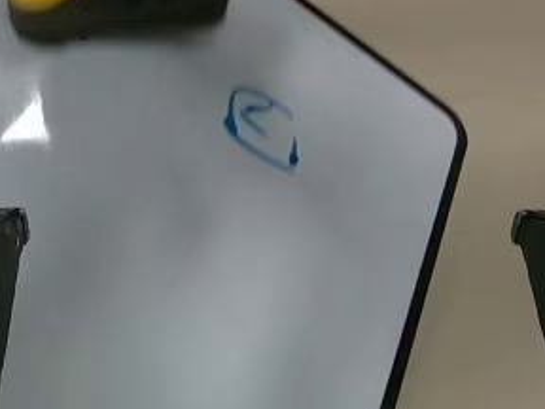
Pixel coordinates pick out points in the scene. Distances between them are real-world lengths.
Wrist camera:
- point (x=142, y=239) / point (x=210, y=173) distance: 3.3 cm
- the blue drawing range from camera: 24.5 cm
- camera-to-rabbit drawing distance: not found
